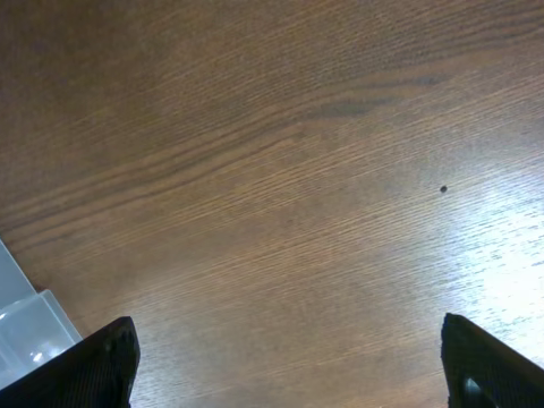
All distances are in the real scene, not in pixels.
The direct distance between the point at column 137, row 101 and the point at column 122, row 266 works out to 12.8cm.
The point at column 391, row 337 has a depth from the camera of 29.1cm.
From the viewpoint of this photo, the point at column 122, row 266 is 29.3cm away.
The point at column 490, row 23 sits 22.4cm from the camera.
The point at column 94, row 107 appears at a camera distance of 25.9cm.
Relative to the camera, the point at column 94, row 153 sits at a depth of 26.9cm.
